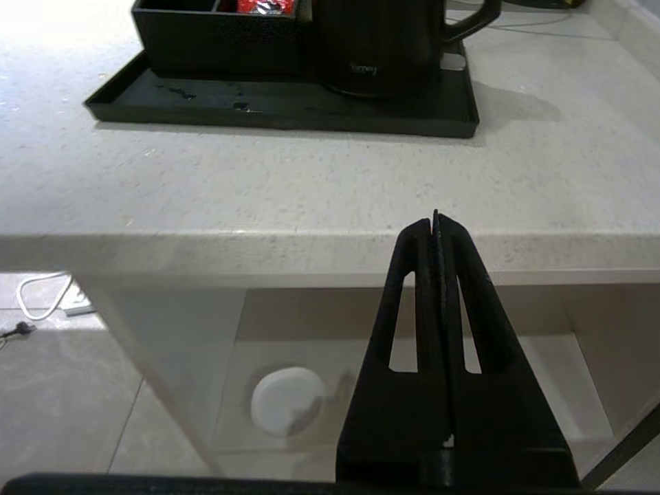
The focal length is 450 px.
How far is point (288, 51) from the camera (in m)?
0.453
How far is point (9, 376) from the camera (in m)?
1.151
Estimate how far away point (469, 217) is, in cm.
33.0
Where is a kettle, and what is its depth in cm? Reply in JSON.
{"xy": [381, 38], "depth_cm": 40.8}
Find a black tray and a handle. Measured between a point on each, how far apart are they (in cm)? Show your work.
Black tray: pixel (280, 102), depth ≈ 43.2 cm
Handle: pixel (460, 29), depth ≈ 42.6 cm
Difference across the image ≈ 18.7 cm
Depth difference = 43.2 − 42.6 = 0.6 cm
Total distance = √(difference across the image² + depth difference²) = √(18.7² + 0.6²) = 18.7 cm
